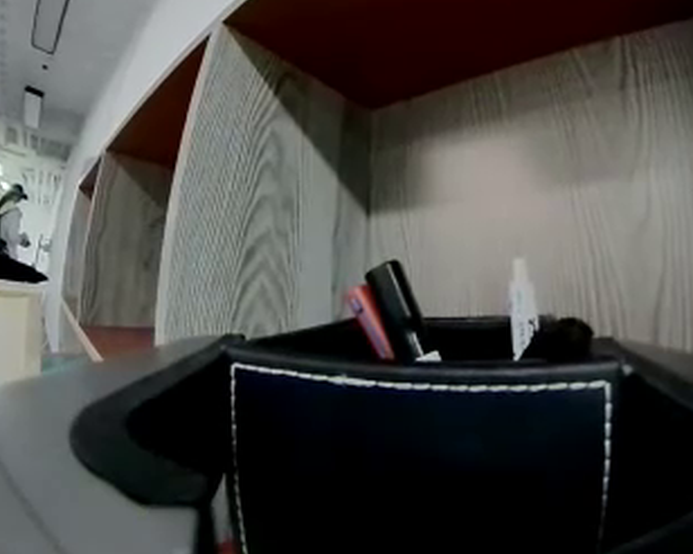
### the depth at point (262, 88)?
About 0.173 meters

### At what distance from the camera does point (300, 210) appear?
About 0.199 meters

### Distance of point (516, 25) from the lens?
About 0.128 meters

